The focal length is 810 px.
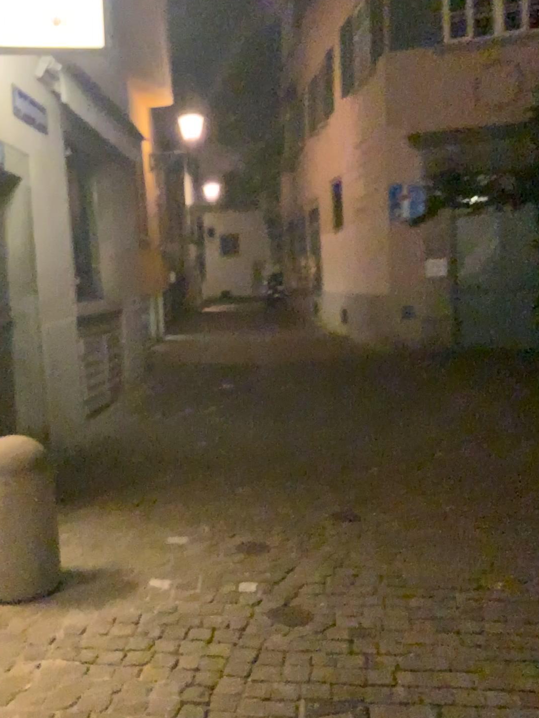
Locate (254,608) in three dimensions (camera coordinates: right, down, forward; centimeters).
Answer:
(-7, 107, 345)

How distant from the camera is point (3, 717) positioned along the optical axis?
258 centimetres

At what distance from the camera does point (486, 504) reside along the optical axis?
15.8ft

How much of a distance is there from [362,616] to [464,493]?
185 centimetres

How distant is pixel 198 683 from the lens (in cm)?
282

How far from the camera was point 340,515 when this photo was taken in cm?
470

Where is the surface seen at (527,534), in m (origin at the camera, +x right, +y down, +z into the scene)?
(1.38, 0.94, 4.34)

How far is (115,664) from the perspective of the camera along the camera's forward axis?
2928mm

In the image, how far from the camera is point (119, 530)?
4419 millimetres

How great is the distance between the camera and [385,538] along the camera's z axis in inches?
170

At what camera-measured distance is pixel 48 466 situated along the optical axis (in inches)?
142

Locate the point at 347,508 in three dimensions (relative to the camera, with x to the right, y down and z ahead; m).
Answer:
(0.47, 0.89, 4.82)

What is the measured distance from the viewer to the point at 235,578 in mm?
3779
